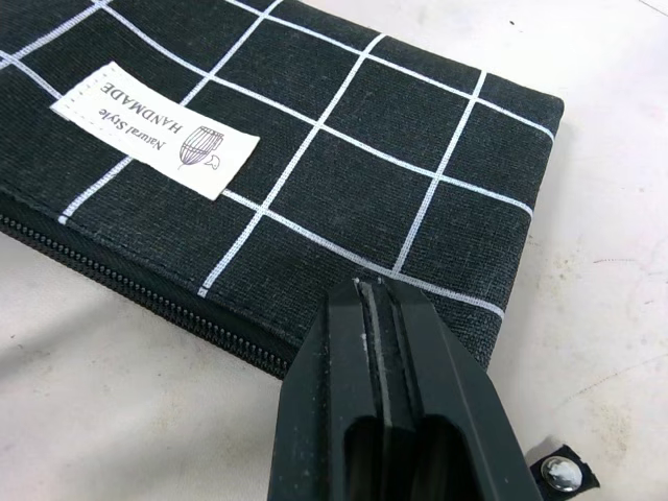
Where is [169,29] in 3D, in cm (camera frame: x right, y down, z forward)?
(-5.7, -7.9, 14.7)

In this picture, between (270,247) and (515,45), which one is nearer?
(270,247)

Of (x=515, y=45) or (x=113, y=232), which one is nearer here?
(x=113, y=232)

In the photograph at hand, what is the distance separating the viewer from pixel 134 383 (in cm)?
10.7

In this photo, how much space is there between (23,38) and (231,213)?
94mm

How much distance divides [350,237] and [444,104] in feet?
0.233

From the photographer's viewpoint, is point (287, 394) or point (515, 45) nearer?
point (287, 394)

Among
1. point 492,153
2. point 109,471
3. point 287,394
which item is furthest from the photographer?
point 492,153

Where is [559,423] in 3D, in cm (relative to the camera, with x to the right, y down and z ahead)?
(6.3, 4.7, 11.2)

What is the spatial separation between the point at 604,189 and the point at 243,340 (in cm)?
14.1

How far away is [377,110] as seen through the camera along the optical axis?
141 mm

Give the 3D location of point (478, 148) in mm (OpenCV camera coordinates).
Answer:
(51, -34, 140)

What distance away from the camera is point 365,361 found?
65 mm

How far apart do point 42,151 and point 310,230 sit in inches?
3.11

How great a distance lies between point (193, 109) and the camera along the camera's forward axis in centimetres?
13.3

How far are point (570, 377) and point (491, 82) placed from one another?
0.111m

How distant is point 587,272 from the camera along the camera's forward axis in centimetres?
13.6

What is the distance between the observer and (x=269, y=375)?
0.108 m

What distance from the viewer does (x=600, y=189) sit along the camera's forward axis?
0.152 metres

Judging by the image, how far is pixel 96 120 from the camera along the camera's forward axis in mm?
125

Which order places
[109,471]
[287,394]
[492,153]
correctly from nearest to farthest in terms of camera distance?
[287,394] → [109,471] → [492,153]

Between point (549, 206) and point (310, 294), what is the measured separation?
9.8cm

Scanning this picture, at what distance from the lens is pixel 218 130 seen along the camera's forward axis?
13.0 cm
